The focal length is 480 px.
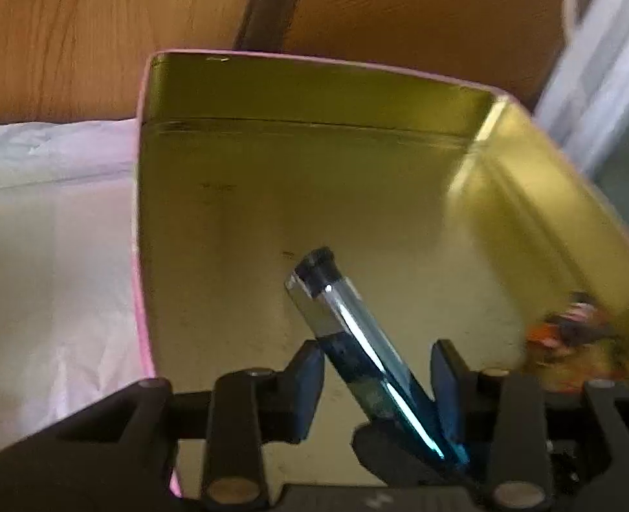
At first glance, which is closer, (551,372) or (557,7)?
(551,372)

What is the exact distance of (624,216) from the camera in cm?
47.5

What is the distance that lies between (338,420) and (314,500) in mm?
171

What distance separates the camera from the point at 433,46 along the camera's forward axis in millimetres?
403

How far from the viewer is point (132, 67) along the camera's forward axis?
0.340 m

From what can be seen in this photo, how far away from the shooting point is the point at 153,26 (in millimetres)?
321

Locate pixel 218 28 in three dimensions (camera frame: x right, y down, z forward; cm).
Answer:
(-7.8, -17.3, 34.0)

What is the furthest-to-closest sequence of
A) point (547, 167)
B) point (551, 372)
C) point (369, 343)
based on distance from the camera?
point (547, 167)
point (551, 372)
point (369, 343)

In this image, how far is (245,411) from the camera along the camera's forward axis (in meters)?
0.087

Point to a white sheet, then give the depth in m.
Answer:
[19, 243], 0.246 m

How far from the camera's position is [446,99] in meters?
0.391

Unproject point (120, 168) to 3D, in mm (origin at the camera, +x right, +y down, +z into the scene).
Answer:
(-134, -58, 309)

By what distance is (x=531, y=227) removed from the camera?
37.3cm

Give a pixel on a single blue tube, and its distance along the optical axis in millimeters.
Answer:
(360, 352), 136 millimeters

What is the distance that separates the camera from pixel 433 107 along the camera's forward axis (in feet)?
1.302

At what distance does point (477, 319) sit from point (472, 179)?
0.539 feet

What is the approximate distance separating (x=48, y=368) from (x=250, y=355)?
0.103m

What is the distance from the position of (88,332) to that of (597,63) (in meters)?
0.550

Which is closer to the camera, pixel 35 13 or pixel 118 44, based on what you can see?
pixel 35 13
